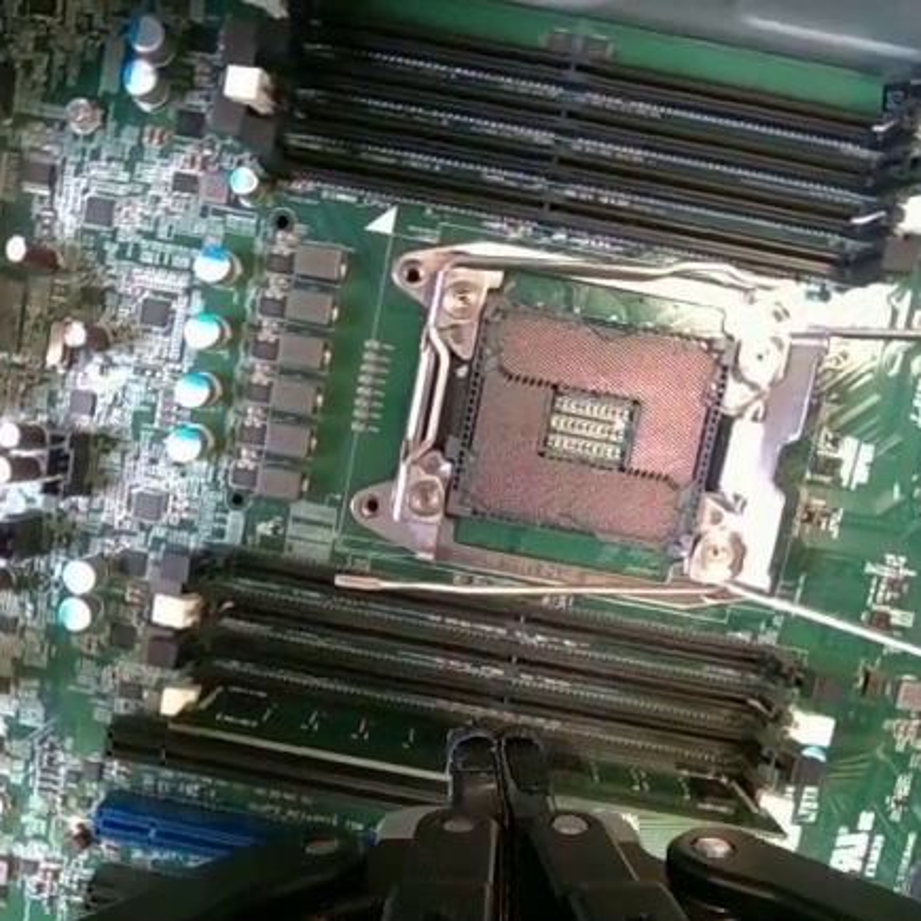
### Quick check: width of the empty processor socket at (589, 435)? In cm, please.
It measures about 5.8 centimetres.

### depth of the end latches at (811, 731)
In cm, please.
I'd estimate 18.7 centimetres.

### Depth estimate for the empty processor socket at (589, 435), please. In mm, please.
Roughly 198 millimetres from the viewpoint.

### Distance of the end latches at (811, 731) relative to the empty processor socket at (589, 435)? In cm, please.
Looks like 8.4 centimetres.

